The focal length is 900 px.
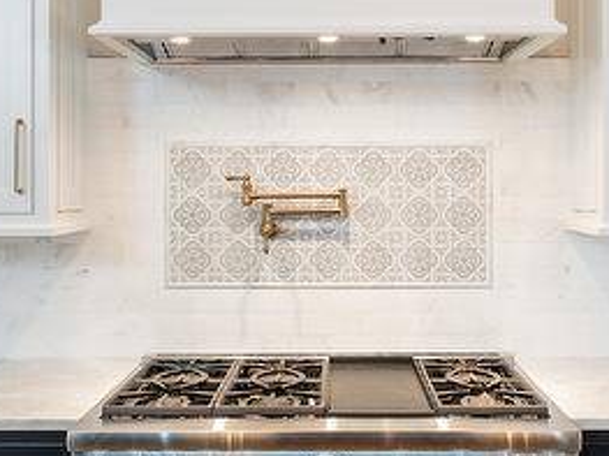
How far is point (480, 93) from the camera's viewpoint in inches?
106

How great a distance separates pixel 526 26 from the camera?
2120 mm

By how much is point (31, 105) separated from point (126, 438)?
92 centimetres

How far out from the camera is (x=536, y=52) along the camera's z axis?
2.50 m

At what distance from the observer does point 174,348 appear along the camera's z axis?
2763 mm

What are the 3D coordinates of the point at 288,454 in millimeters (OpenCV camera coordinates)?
(-34, 512, 2076)

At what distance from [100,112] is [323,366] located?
102 centimetres

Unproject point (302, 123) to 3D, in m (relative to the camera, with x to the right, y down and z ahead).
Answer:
(0.00, -0.32, 2.71)

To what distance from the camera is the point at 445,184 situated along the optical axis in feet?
8.88

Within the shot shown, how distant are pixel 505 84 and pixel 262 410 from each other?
123 centimetres

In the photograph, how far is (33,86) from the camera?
2392mm

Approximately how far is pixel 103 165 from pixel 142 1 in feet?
2.30

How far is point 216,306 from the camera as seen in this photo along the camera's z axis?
2753 mm

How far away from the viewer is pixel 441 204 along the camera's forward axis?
2.71 meters

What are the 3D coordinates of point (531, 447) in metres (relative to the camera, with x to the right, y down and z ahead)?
(0.52, 0.49, 2.04)

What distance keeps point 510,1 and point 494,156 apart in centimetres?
65

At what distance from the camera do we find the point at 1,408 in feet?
7.38

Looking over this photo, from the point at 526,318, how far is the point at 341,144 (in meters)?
0.77
